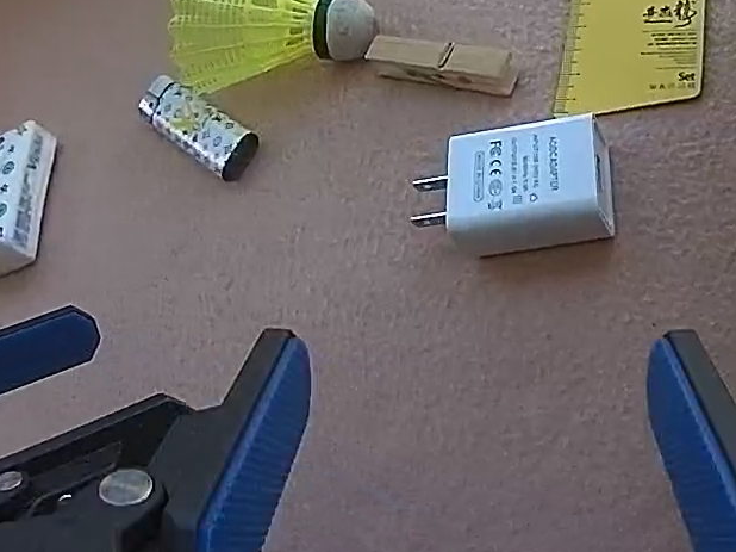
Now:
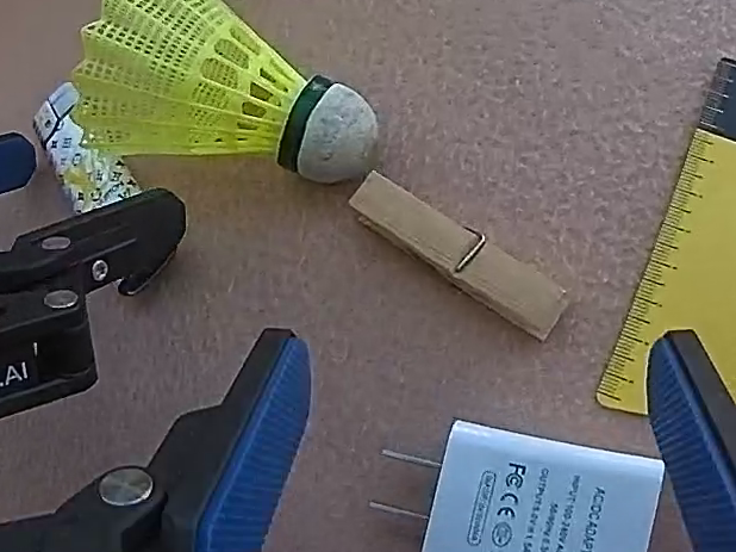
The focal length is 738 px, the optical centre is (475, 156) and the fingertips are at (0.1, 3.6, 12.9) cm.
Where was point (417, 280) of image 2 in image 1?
[422, 94]
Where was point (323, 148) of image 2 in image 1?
[340, 26]
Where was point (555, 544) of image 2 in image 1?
[532, 180]
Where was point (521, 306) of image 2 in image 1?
[487, 68]
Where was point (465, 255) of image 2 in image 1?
[444, 54]
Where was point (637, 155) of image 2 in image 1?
out of view
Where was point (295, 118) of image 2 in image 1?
[318, 16]
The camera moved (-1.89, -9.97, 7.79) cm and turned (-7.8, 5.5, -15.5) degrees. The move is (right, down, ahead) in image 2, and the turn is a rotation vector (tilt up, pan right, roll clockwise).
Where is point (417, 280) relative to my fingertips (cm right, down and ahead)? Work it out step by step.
Match in image 1: (422, 94)
Lens distortion: small
Corrected for the turn = (422, 94) rotated by (7.8, -5.5, 15.5) degrees = (382, -31)
Parallax in y = -31 - 280 = -311 px
Pixels from centre = -31 - 156 = -187 px
Depth = (focal length · move down - pixels from centre · move ahead) / parallax = (738 · (-9.97) - (-187) · 7.79) / (-311) = (-7357.86 - (-1456.73)) / (-311) = -5901.13 / (-311) = 19.0 cm
Right of the camera = (x - centre x) · depth / focal length = (417 - 475) · 19.0 / 738 = -1.5 cm
Down from the camera = (y - centre y) · depth / focal length = (280 - 156) · 19.0 / 738 = 3.2 cm
From the fingertips = (right, down, depth) - fingertips = (-1.5, 3.2, 19.0) - (0.1, 3.6, 12.9) = (-1.6, -0.4, 6.1) cm
Between the fingers? no
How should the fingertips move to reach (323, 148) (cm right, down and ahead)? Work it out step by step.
Match in image 1: (340, 26)
Lens distortion: small
Corrected for the turn = (340, 26) rotated by (7.8, -5.5, 15.5) degrees = (316, -127)
Parallax in y = -127 - 148 = -275 px
Pixels from centre = -127 - 156 = -283 px
Depth = (focal length · move down - pixels from centre · move ahead) / parallax = (738 · (-9.97) - (-283) · 7.79) / (-275) = (-7357.86 - (-2204.57)) / (-275) = -5153.29 / (-275) = 18.7 cm
Right of the camera = (x - centre x) · depth / focal length = (323 - 475) · 18.7 / 738 = -3.9 cm
Down from the camera = (y - centre y) · depth / focal length = (148 - 156) · 18.7 / 738 = -0.2 cm
From the fingertips = (right, down, depth) - fingertips = (-3.9, -0.2, 18.7) - (0.1, 3.6, 12.9) = (-4.0, -3.8, 5.8) cm
Between the fingers? no
